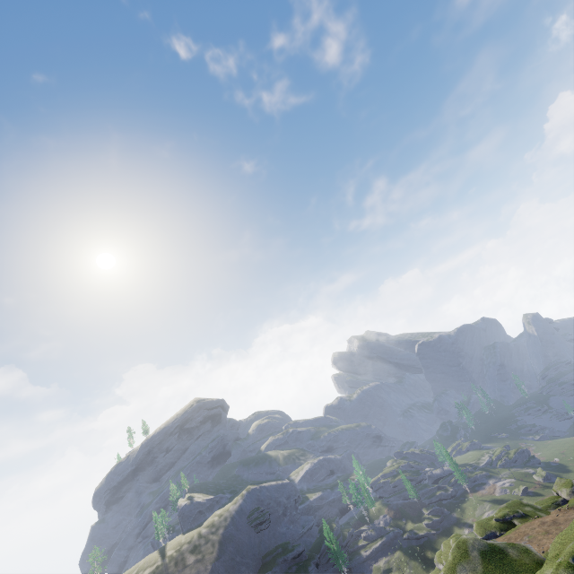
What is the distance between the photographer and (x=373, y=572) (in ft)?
257

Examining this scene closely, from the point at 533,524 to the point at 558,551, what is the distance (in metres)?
23.5

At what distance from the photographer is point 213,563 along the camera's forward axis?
2997 inches

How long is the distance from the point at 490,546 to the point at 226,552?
79853mm

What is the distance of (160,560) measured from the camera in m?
79.4

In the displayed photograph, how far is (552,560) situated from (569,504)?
101 feet

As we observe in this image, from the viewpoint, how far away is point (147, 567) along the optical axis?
257 ft

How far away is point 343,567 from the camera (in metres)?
78.5

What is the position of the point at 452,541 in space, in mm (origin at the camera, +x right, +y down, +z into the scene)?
(25297, 38871, 43875)

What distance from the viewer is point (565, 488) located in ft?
152

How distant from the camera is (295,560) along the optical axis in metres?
78.1

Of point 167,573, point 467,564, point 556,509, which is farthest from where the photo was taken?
point 167,573

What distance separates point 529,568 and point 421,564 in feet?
230

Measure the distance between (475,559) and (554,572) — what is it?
7038 mm

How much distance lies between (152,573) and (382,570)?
6163 cm

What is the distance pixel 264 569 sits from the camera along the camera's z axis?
77500 mm

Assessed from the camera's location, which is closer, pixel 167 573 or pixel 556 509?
pixel 556 509

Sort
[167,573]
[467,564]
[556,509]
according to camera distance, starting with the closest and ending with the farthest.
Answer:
[467,564] < [556,509] < [167,573]

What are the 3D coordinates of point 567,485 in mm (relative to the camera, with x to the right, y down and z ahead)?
(45471, 32230, 46562)

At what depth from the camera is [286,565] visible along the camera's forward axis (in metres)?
77.1

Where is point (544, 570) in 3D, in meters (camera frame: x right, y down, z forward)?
(20.76, 22.86, 23.11)
